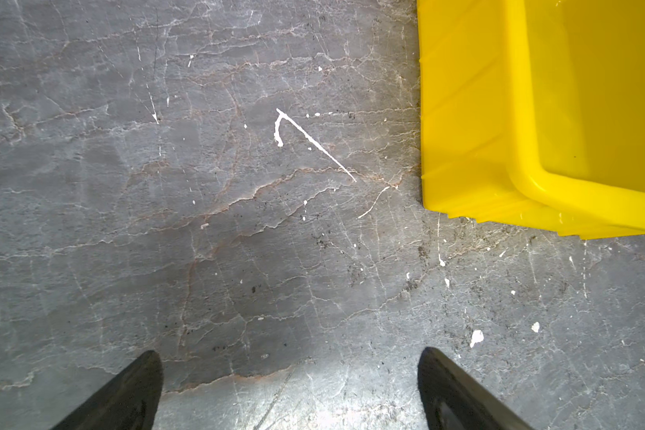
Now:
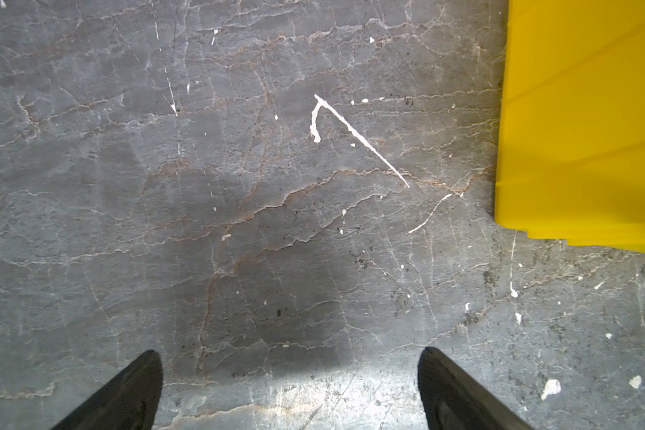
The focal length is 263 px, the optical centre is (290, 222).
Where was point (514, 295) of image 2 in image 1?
[442, 264]
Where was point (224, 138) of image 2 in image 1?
[200, 143]
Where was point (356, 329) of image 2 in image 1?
[321, 300]
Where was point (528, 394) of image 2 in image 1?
[460, 344]
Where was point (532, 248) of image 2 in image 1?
[452, 227]
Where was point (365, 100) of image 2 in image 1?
[317, 113]
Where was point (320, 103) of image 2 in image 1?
[281, 115]
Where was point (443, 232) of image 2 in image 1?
[385, 216]
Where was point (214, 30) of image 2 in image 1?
[190, 56]
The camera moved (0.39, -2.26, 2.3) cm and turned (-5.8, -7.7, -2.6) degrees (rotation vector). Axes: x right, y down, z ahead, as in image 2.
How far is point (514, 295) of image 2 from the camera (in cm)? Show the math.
In image 1: (442, 264)
Lens distortion: small
Without the rotation = (442, 264) rotated by (5.8, 7.7, 2.6) degrees = (489, 248)
Parallax in y = 248 - 295 = -47 px
Pixels from centre = 248 - 222 = 26 px
Depth = (focal length * move down - pixels from centre * move ahead) / parallax = (263 * (-2.26) - 26 * 2.3) / (-47) = (-594.38 - 59.8) / (-47) = -654.18 / (-47) = 13.9 cm
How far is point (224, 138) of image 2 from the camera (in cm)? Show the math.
In image 1: (200, 143)
Lens distortion: small
Without the rotation = (200, 143) rotated by (5.8, 7.7, 2.6) degrees = (240, 113)
Parallax in y = 113 - 138 = -25 px
Pixels from centre = 113 - 222 = -109 px
Depth = (focal length * move down - pixels from centre * move ahead) / parallax = (263 * (-2.26) - (-109) * 2.3) / (-25) = (-594.38 - (-250.7)) / (-25) = -343.68 / (-25) = 13.7 cm
